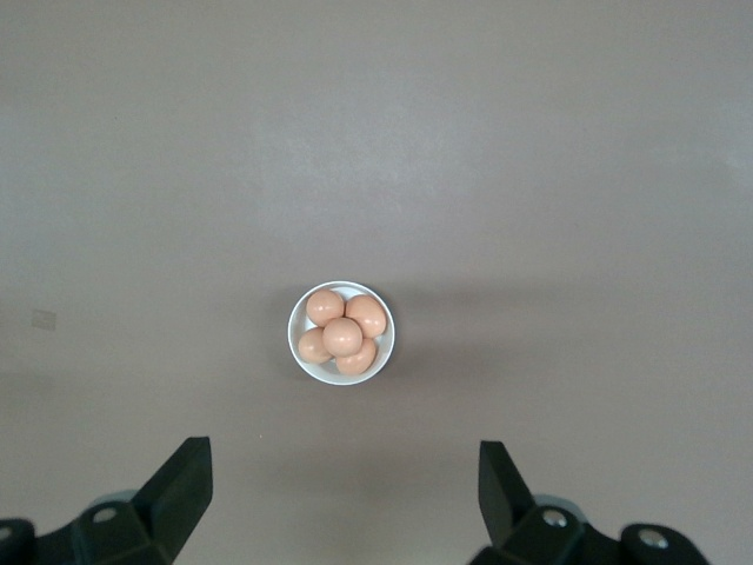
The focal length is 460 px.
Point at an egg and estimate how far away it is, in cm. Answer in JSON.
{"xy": [361, 308], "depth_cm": 50.7}
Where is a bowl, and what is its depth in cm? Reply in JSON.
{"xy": [299, 324], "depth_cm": 52.2}
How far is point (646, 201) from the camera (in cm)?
52.9
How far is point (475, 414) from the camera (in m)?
0.568
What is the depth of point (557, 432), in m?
0.570
